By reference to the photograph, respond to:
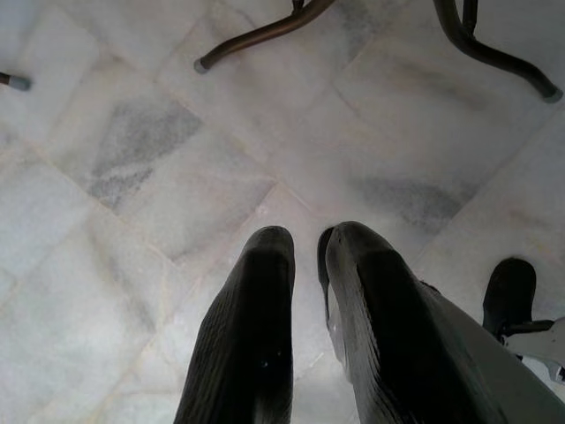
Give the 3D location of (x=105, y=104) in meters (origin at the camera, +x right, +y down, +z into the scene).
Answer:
(-0.355, -0.210, 0.706)

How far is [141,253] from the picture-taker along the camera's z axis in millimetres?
688

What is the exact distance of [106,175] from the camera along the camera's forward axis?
0.70m

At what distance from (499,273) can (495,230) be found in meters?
0.07

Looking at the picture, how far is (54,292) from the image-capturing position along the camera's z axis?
70.9cm

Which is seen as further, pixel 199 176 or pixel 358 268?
pixel 199 176

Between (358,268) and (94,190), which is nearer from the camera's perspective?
(358,268)

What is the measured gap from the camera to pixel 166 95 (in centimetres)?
69.1

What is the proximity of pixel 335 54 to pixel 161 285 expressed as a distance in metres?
0.54

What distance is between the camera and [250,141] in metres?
0.67

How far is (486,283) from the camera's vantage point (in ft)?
2.04

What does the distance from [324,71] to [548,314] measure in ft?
1.88

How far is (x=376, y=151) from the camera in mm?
648

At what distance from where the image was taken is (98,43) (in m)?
0.71

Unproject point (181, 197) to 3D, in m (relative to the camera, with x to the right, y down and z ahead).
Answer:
(-0.198, -0.026, 0.682)

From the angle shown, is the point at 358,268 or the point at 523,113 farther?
the point at 523,113

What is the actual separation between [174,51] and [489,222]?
2.165ft

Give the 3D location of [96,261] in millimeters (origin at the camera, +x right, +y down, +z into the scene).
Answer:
(-369, 97, 700)

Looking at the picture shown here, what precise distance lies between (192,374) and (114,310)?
2.369 feet

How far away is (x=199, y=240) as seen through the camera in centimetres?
67.5

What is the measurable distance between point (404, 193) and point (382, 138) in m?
0.11
